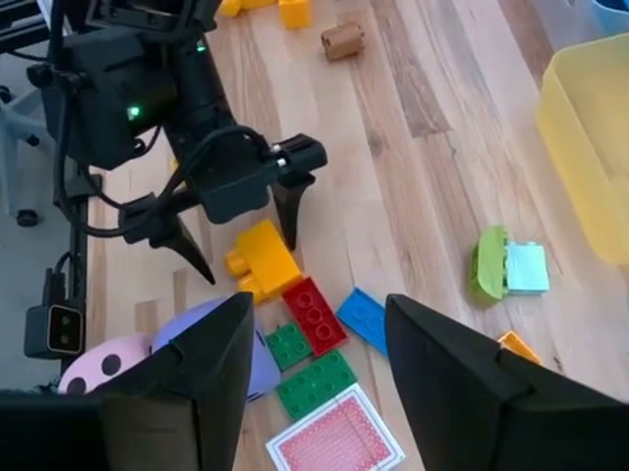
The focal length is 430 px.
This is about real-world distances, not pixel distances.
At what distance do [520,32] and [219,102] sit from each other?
353 mm

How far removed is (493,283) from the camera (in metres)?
0.356

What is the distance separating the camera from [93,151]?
0.257 metres

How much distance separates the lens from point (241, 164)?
0.303 meters

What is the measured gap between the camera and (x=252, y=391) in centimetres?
33.6

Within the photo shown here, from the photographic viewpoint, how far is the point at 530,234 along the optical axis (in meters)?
0.396

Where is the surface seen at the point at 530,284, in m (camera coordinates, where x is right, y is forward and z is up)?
(0.176, 0.364, -0.040)

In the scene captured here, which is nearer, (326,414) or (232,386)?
(232,386)

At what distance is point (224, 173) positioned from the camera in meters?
0.300

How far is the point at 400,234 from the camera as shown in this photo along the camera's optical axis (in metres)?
0.411

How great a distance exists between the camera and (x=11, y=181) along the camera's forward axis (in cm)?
142.4

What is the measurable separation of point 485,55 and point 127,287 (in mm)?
450

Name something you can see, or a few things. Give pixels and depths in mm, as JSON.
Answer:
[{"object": "pink-backed card", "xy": [336, 442], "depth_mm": 339}]

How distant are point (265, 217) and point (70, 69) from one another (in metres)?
0.230

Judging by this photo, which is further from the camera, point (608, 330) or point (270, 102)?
point (270, 102)

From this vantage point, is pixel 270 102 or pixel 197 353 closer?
pixel 197 353

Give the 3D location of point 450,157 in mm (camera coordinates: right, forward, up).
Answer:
(133, 432, 77)

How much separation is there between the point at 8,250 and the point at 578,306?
5.521ft
